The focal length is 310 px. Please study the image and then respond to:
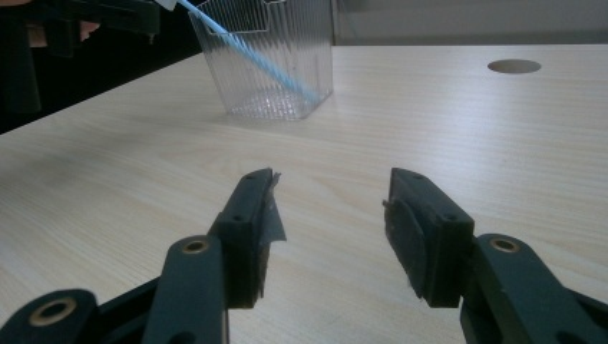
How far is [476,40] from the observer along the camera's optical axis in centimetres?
141.6

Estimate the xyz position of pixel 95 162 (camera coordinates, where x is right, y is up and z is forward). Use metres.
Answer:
(-0.201, 0.009, 0.299)

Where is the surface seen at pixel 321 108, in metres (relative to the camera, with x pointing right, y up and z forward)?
(0.019, 0.065, 0.321)

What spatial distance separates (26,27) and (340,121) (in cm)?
25.9

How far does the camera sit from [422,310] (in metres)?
0.134

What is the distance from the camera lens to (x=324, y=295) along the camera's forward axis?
5.78 inches

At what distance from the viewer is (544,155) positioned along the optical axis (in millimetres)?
206

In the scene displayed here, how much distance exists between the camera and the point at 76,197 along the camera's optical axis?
0.253 meters

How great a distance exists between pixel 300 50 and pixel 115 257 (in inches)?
8.25

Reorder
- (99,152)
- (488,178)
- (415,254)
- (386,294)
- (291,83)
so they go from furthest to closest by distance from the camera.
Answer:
(99,152) → (291,83) → (488,178) → (386,294) → (415,254)

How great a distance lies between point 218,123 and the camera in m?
0.327

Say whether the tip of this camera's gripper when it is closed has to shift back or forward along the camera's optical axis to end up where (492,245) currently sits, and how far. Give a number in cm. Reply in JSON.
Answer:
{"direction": "back", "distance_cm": 4.4}

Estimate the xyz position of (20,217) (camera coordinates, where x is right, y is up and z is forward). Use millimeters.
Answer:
(-221, -35, 242)

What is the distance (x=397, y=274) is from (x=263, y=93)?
8.48 inches

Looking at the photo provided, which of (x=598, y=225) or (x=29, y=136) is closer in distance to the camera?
(x=598, y=225)

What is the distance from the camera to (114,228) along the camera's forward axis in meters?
0.212

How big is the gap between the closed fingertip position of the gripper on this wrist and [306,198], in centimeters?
9.6

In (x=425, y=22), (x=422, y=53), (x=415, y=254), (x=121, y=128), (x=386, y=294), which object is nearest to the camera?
(x=415, y=254)

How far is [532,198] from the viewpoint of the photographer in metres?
0.176

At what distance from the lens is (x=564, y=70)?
30.7 cm

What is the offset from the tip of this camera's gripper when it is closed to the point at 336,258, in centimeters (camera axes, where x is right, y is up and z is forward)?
(0.8, -3.9, 5.1)

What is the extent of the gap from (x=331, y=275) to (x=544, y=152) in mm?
169

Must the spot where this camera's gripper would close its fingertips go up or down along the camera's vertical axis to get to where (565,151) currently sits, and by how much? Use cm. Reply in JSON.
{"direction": "up", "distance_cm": 2.0}

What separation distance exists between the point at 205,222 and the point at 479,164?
186 mm

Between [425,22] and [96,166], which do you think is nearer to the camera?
[96,166]
